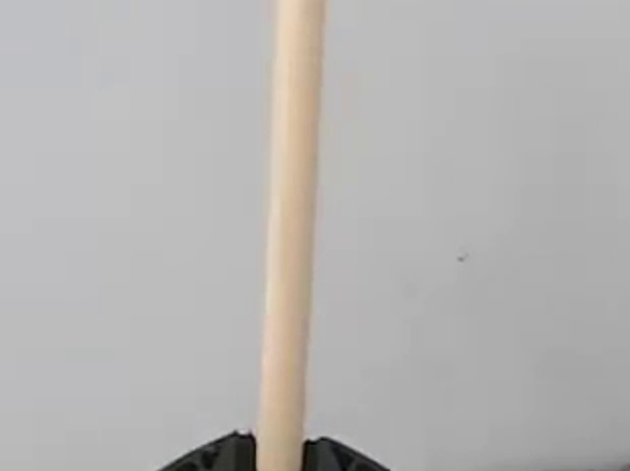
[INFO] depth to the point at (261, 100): 30.9 cm
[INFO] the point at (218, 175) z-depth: 32.6 cm
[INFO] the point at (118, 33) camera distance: 29.3 cm
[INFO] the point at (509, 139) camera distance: 32.3 cm
